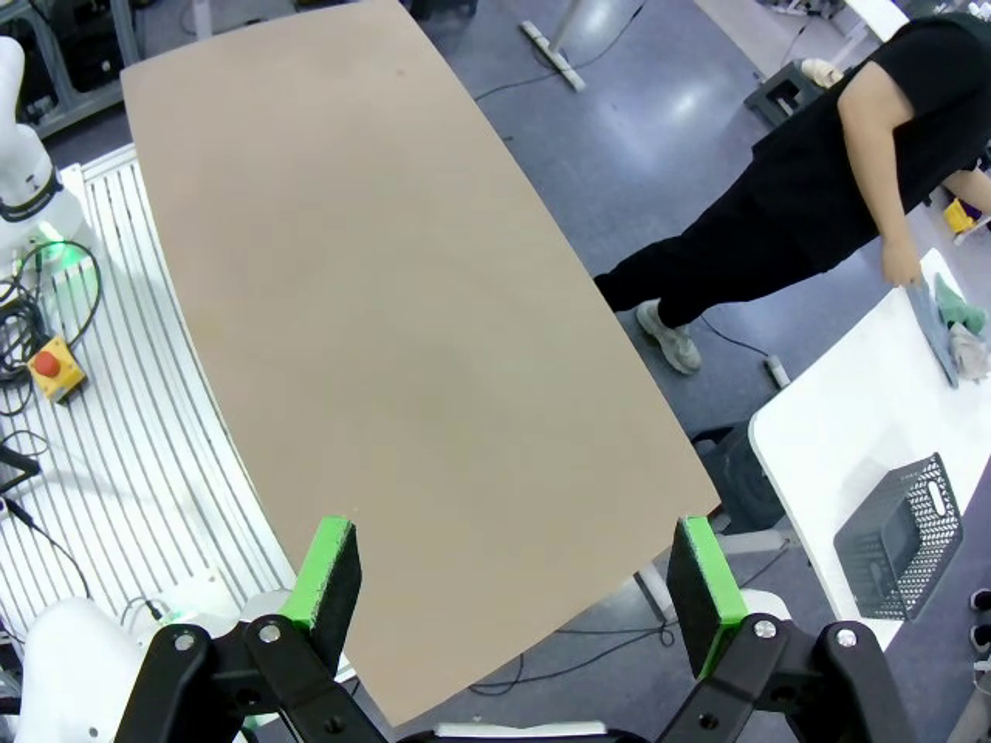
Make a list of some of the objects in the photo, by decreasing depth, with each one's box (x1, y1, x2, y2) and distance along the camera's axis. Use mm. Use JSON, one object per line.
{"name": "gray step stool", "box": [745, 60, 824, 128], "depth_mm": 2689}
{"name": "white table", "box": [520, 0, 585, 91], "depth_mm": 2280}
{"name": "white power strip", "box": [763, 356, 791, 390], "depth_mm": 2112}
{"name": "green cloth", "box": [935, 274, 988, 336], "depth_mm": 1201}
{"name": "white table", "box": [749, 289, 991, 647], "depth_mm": 1044}
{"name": "gray plastic basket", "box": [835, 454, 963, 619], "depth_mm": 948}

